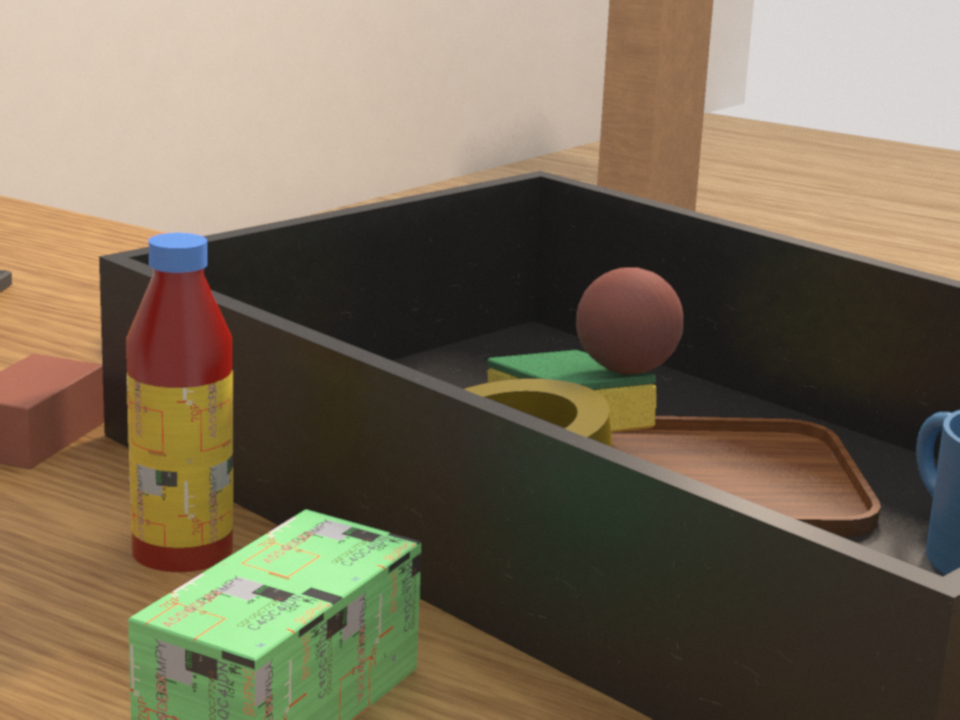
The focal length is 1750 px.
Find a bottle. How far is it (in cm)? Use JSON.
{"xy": [180, 414], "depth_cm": 91.5}
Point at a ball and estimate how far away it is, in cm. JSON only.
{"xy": [629, 321], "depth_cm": 106.3}
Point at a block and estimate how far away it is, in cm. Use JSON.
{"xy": [47, 407], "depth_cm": 107.4}
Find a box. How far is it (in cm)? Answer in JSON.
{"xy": [282, 628], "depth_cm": 74.7}
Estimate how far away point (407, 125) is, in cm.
468.1
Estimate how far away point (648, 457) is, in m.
1.112
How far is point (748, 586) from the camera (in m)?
0.763
